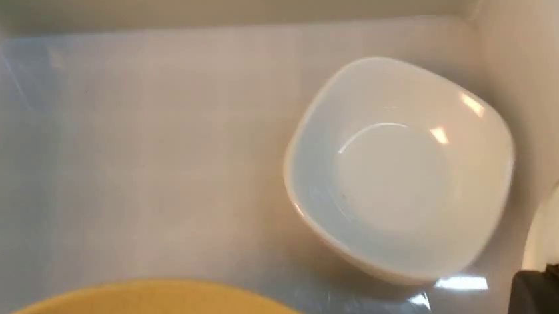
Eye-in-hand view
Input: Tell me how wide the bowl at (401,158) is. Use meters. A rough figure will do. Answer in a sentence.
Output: The physical width of the bowl at (401,158) comes out to 0.13 m.
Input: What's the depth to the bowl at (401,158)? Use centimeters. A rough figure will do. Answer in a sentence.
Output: The z-distance from the camera to the bowl at (401,158) is 37 cm.
